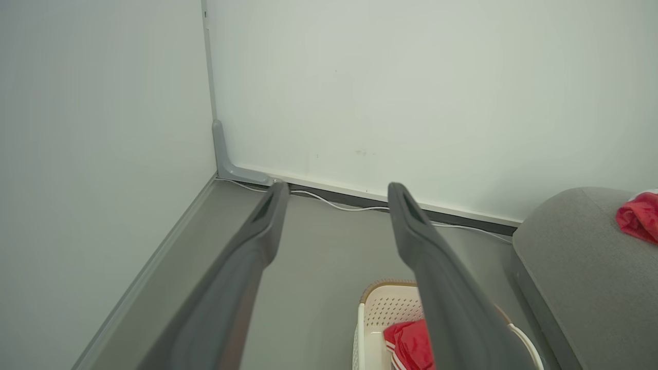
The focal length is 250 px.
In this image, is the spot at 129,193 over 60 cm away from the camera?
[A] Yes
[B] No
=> B
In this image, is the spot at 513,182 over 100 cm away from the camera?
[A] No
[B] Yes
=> A
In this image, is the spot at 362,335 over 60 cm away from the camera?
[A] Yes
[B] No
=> B
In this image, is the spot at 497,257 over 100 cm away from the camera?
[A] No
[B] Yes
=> A
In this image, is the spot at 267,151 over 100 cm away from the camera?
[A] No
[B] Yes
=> A
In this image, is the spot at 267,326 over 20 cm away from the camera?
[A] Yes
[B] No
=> A
